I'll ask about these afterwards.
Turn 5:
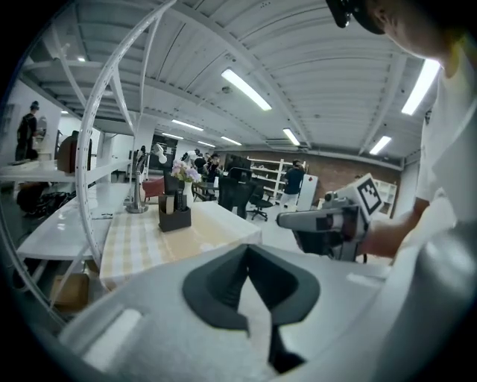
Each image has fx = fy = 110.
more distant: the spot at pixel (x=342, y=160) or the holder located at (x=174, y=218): the spot at pixel (x=342, y=160)
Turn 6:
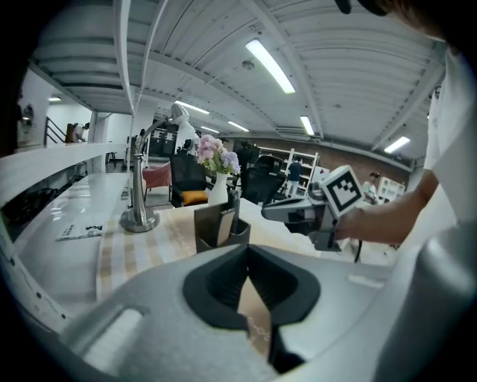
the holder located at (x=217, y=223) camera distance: 0.22 meters
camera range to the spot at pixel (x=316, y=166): 3.81 meters
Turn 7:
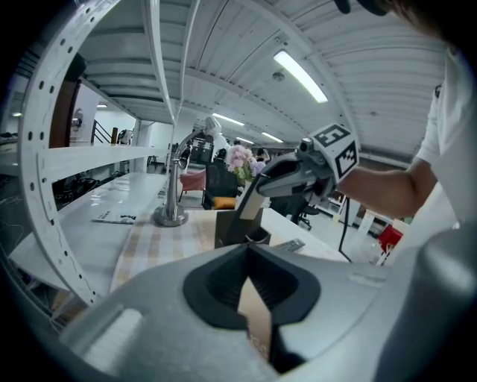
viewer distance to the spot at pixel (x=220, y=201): 1.34 meters
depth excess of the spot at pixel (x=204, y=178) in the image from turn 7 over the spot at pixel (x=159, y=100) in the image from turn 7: 1.62 meters
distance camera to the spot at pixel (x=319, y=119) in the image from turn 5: 2.38 meters
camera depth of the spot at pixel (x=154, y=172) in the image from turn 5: 4.82 meters
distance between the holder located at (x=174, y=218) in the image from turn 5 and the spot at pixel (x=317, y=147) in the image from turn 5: 5.17 meters
